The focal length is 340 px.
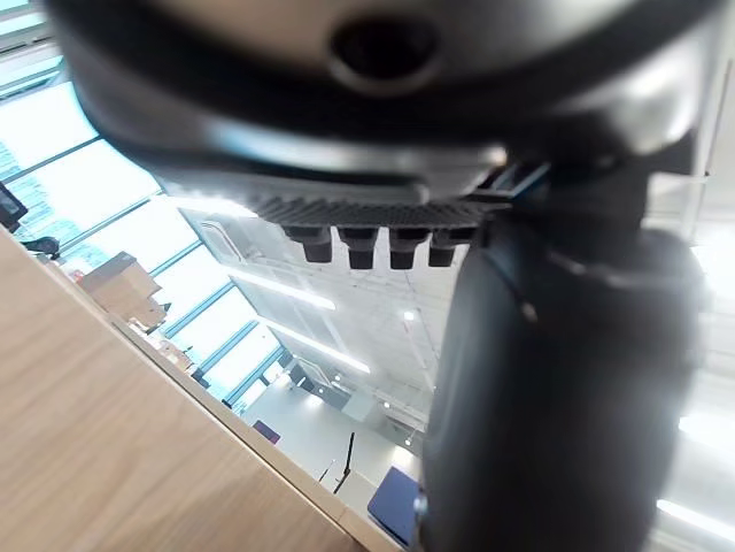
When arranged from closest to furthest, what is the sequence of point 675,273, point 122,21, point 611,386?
point 122,21 → point 675,273 → point 611,386

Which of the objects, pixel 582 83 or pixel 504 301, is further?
pixel 504 301

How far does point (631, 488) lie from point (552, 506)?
3.9 cm

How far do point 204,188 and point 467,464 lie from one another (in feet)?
0.289

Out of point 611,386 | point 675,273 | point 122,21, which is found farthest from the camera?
point 611,386

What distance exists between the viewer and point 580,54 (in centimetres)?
4.0

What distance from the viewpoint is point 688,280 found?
0.195 ft

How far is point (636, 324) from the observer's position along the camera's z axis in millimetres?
67

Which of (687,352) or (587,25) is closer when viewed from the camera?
(587,25)

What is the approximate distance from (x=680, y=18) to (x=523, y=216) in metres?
0.032

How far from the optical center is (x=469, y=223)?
74 millimetres

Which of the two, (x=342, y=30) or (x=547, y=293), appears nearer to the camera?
(x=342, y=30)

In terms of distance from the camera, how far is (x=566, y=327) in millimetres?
88

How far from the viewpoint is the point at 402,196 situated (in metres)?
0.062

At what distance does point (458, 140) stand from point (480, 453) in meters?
0.085

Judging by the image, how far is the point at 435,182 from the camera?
0.058 meters

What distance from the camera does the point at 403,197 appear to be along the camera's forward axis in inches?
2.45

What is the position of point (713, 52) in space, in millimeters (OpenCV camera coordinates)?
(44, -32, 43)

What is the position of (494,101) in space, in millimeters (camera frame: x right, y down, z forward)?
(15, -26, 46)

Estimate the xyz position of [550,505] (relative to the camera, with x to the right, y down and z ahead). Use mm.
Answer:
(44, 55, 90)

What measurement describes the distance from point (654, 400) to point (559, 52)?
6.5 centimetres

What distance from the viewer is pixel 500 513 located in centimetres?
9.6

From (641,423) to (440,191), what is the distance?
60 mm
